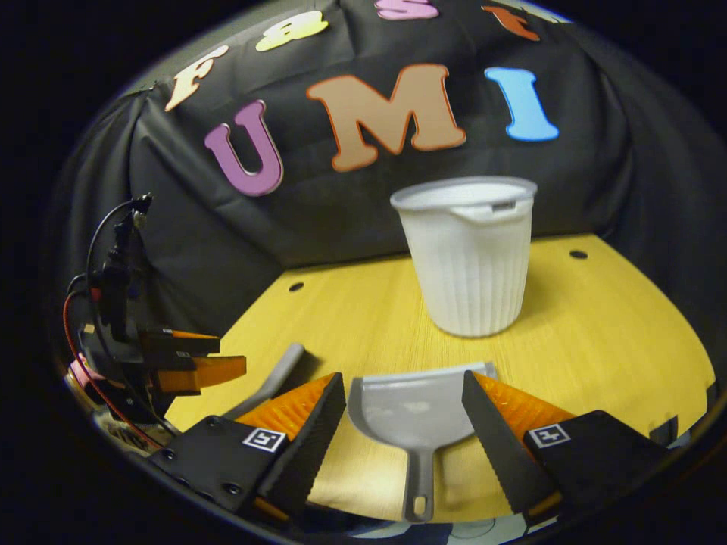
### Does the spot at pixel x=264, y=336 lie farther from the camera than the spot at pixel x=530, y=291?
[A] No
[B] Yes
[B] Yes

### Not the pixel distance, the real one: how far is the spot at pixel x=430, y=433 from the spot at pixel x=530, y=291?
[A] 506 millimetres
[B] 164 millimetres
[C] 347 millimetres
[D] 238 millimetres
[C] 347 millimetres

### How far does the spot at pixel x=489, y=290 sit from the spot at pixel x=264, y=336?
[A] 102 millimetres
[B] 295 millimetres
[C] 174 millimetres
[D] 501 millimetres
[D] 501 millimetres

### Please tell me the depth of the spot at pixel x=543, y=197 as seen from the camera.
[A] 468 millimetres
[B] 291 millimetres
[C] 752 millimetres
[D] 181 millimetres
[A] 468 millimetres

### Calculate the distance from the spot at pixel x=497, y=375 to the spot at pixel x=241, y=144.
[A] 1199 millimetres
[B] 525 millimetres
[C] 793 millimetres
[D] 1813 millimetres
[C] 793 millimetres

